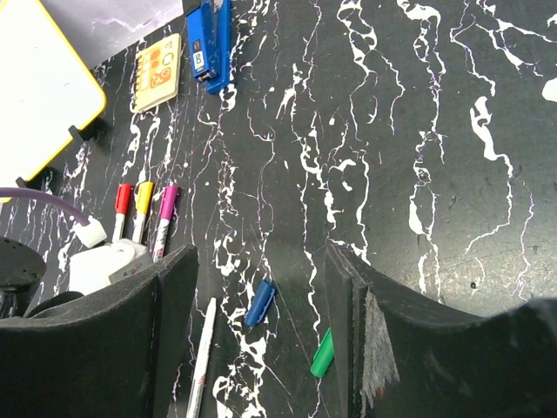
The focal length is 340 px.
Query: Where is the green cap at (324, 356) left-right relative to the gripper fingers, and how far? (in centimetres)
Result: 4.2 centimetres right
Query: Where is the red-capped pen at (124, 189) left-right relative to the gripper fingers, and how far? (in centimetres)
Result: 19.1 centimetres left
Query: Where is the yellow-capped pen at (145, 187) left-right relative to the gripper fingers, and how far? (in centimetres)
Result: 15.6 centimetres left
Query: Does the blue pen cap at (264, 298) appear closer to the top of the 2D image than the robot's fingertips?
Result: No
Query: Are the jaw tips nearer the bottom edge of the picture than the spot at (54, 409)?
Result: No
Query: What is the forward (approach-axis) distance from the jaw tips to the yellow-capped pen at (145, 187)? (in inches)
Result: Around 8.6 inches
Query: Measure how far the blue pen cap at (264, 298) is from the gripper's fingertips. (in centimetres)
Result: Around 16.3 centimetres
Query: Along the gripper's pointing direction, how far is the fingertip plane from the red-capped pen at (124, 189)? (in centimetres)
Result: Around 23.1 centimetres
